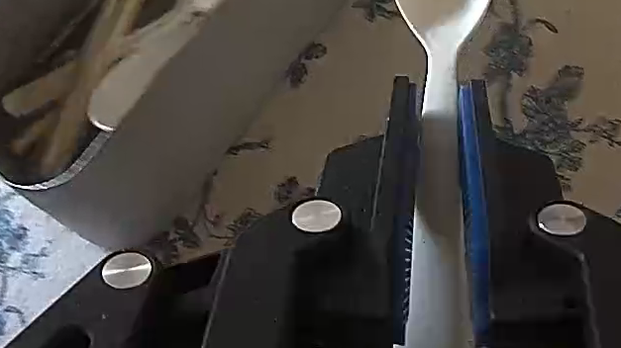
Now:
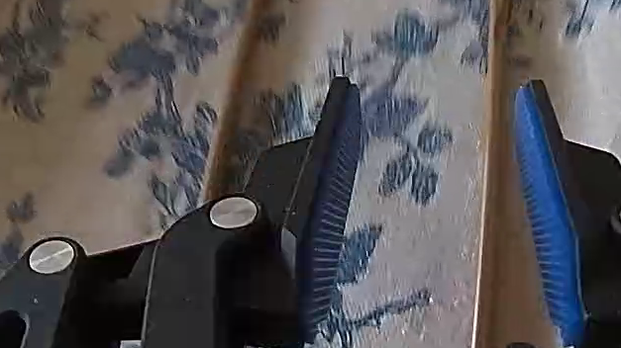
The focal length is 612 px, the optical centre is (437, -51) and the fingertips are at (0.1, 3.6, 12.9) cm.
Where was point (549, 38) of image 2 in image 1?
out of view
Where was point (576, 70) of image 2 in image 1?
out of view
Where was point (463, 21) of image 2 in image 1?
out of view
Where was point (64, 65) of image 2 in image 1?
[584, 170]
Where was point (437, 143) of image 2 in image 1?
out of view
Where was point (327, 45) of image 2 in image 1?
out of view
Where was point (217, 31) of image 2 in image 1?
out of view
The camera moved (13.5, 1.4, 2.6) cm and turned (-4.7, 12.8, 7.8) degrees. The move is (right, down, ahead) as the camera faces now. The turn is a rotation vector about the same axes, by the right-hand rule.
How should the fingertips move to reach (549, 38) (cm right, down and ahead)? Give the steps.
Same point in image 1: out of view, so can't triangulate
Depth ~ 17.4 cm
Right of the camera = (x - centre x) * depth / focal length = (549 - 437) * 17.4 / 612 = 3.2 cm
Down from the camera = (y - centre y) * depth / focal length = (38 - (-51)) * 17.4 / 612 = 2.5 cm
From the fingertips = (right, down, depth) - fingertips = (3.2, 2.5, 17.4) - (0.1, 3.6, 12.9) = (3.1, -1.1, 4.5) cm
Between the fingers? no
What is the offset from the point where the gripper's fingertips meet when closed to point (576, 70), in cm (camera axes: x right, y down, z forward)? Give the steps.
Same point in image 1: out of view, so can't triangulate
Depth ~ 16.7 cm
Right of the camera = (x - centre x) * depth / focal length = (576 - 437) * 16.7 / 612 = 3.8 cm
Down from the camera = (y - centre y) * depth / focal length = (70 - (-51)) * 16.7 / 612 = 3.3 cm
From the fingertips = (right, down, depth) - fingertips = (3.8, 3.3, 16.7) - (0.1, 3.6, 12.9) = (3.7, -0.3, 3.8) cm
Between the fingers? no
